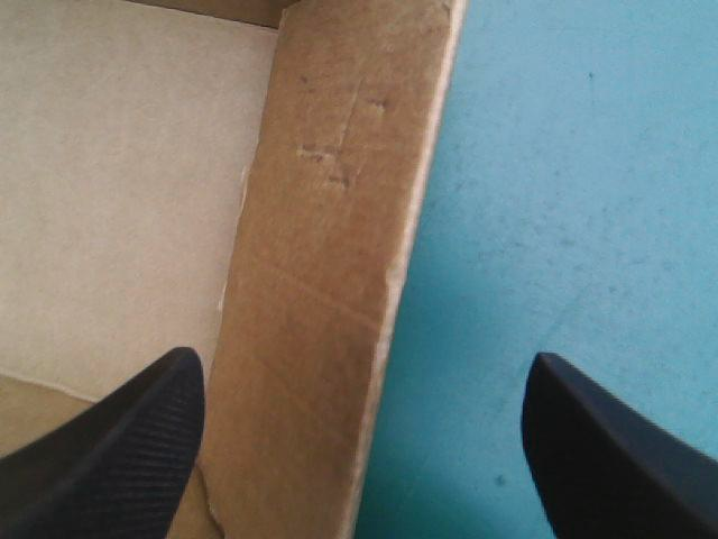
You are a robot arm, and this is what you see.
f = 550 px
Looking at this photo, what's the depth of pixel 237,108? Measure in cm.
Approximately 24 cm
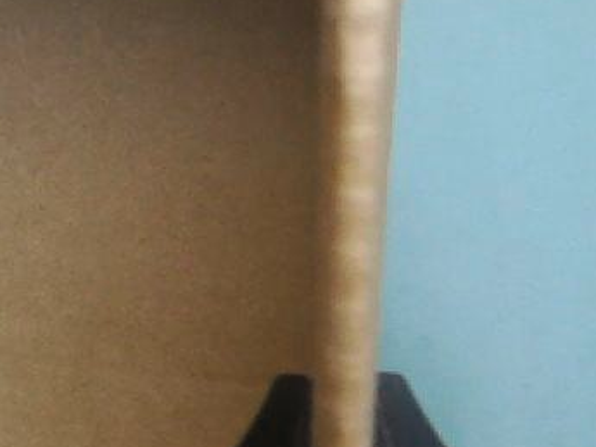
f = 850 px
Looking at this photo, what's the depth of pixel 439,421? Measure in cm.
Approximately 28 cm
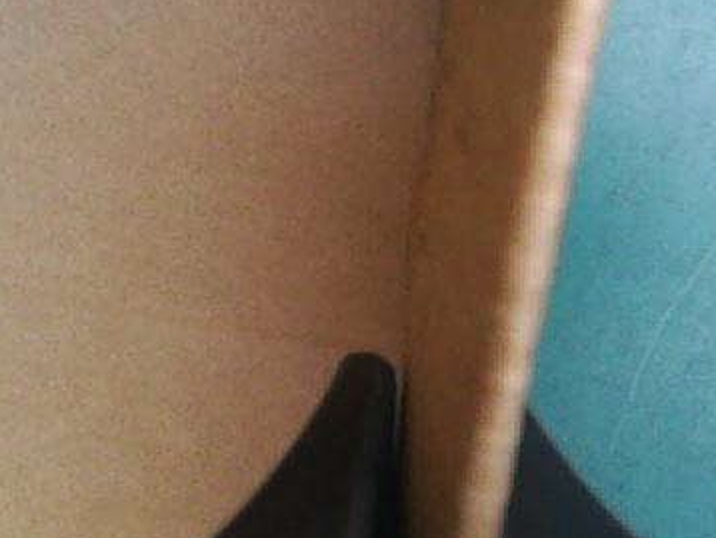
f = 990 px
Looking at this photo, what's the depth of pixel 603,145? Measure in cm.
Approximately 17 cm
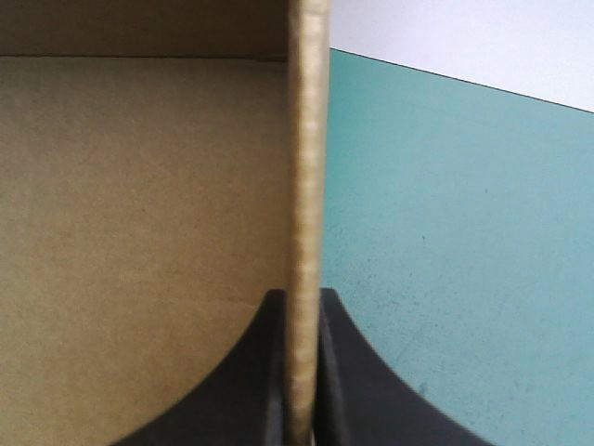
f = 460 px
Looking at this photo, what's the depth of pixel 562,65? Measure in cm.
Approximately 53 cm
